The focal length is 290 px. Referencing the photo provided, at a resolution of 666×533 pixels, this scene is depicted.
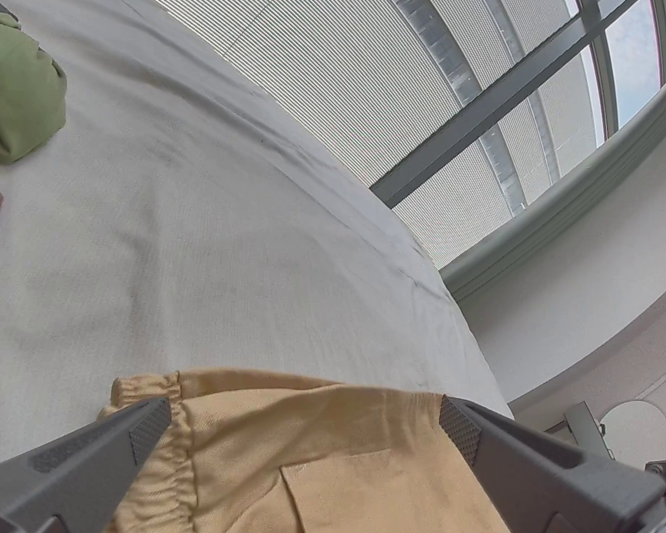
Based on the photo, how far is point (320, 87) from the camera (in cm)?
105.7

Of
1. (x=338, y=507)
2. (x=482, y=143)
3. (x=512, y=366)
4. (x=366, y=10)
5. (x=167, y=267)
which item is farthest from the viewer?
(x=512, y=366)

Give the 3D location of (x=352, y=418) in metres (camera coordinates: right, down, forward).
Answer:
(0.014, 0.097, 0.173)

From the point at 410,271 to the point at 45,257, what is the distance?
2.550 ft

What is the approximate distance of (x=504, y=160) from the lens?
1420mm

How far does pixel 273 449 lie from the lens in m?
0.12

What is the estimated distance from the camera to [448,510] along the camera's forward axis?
0.21 metres

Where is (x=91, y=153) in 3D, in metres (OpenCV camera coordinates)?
(-0.178, -0.085, 0.162)

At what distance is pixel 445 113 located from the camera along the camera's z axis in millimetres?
1275

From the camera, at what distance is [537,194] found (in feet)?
5.34

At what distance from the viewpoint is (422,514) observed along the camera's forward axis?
0.18 meters

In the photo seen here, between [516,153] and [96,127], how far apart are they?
5.901 ft

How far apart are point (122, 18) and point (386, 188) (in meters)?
1.28

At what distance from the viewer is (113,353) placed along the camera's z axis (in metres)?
0.12

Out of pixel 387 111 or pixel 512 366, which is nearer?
pixel 387 111

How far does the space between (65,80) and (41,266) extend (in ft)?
0.49

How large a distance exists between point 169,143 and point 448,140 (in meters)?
1.37

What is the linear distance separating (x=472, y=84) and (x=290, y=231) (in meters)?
1.40

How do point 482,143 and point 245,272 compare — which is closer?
point 245,272

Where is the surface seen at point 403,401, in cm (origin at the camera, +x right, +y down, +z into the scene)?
(5.7, 10.6, 21.6)

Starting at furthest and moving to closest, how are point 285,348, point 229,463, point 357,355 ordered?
point 357,355
point 285,348
point 229,463

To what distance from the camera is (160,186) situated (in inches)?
8.16

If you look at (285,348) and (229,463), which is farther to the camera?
(285,348)
